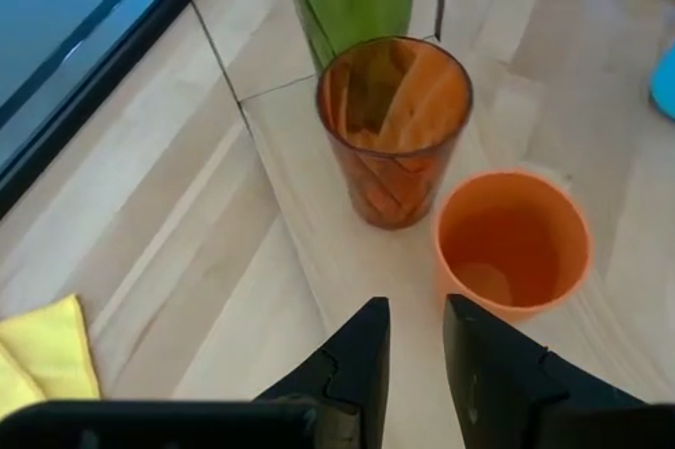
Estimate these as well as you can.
Operator: Are my fingertips within 7 inches of the yellow cloth at column 14, row 366?
Robot: No
Operator: do i go right to grab the orange cup at column 512, row 227?
Robot: Yes
Operator: how far in front of the tool tip is the orange cup at column 512, row 227, along the approach
Measure in inches. Leave out the unit.
Robot: 6.6
